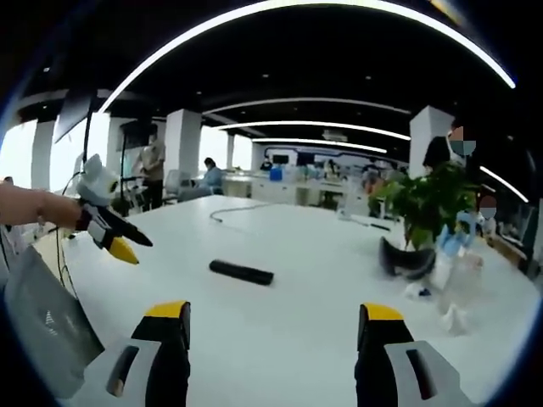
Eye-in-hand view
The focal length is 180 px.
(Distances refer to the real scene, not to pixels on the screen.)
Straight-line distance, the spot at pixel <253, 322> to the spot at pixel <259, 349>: 0.06 m.
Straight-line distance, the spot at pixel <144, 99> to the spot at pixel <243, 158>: 3.11 m.
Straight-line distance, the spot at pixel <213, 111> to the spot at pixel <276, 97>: 1.60 m.
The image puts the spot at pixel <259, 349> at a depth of 0.20 m.
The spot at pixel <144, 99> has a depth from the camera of 2.32 m.
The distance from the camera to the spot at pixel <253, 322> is 0.25 m.
